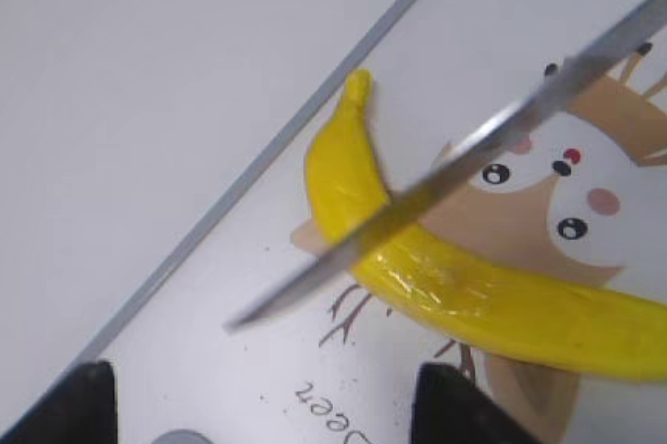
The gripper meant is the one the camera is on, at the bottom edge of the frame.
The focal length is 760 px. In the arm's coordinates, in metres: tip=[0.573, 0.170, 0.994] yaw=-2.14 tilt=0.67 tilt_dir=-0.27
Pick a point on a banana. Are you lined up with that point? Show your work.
Banana: at (525, 316)
Where the gripper would land if lowered vertically: (370, 432)
Error right in the picture ≈ 0.062 m
Error up in the picture ≈ 0.043 m
Picture right, in the arm's axes = (cos(yaw), sin(yaw)) = (cos(-2.14), sin(-2.14)) = (-0.539, -0.842)
Picture up, in the arm's axes = (-sin(yaw), cos(yaw)) = (0.842, -0.539)
Move = error right × picture right + error up × picture up = 0.062 × (-0.539, -0.842) + 0.043 × (0.842, -0.539) = (0.003, -0.075) m
Goal = tip + move = (0.573, 0.170) + (0.003, -0.075) = (0.576, 0.095) m
Length of the move = √(0.003² + (-0.075)²) = 0.075 m
Lined up (within 0.02 m)? 0.075 ≥ 0.02, so no
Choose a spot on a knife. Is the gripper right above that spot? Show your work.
Knife: at (525, 115)
Where the gripper would land if lowered vertically: (370, 432)
Error right in the picture ≈ 0.073 m
Error up in the picture ≈ 0.137 m
Picture right, in the arm's axes = (cos(yaw), sin(yaw)) = (cos(-2.14), sin(-2.14)) = (-0.539, -0.842)
Picture up, in the arm's axes = (-sin(yaw), cos(yaw)) = (0.842, -0.539)
Move = error right × picture right + error up × picture up = 0.073 × (-0.539, -0.842) + 0.137 × (0.842, -0.539) = (0.076, -0.135) m
Goal = tip + move = (0.573, 0.170) + (0.076, -0.135) = (0.649, 0.035) m
Length of the move = √(0.076² + (-0.135)²) = 0.155 m
Lined up (within 0.02 m)? 0.155 ≥ 0.02, so no
